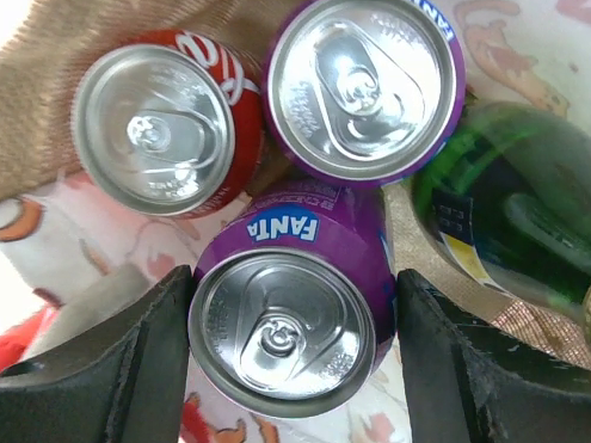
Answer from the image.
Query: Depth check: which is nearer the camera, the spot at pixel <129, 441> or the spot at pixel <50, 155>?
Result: The spot at pixel <129, 441>.
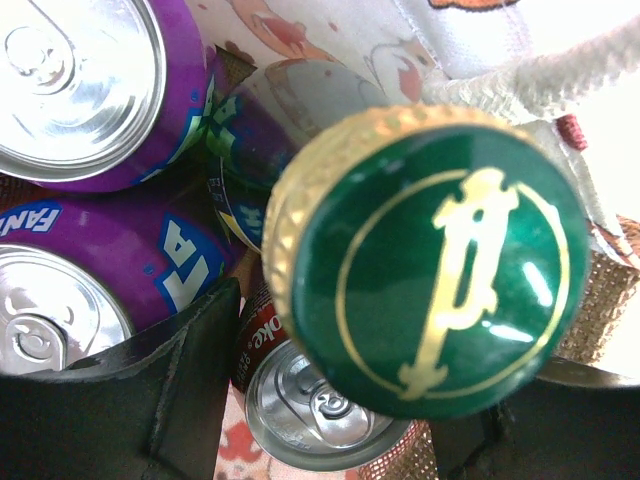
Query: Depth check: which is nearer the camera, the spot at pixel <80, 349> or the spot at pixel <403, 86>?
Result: The spot at pixel <80, 349>.
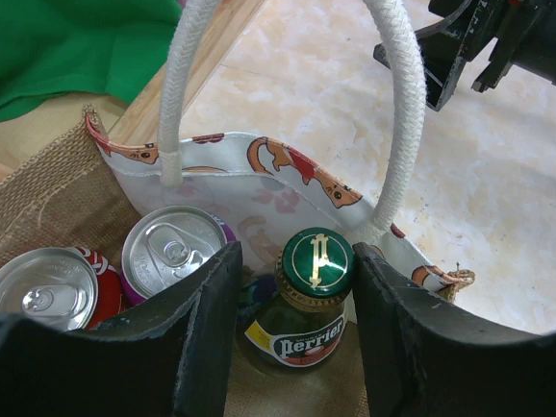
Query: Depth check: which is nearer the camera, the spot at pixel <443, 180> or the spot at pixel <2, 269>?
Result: The spot at pixel <2, 269>.
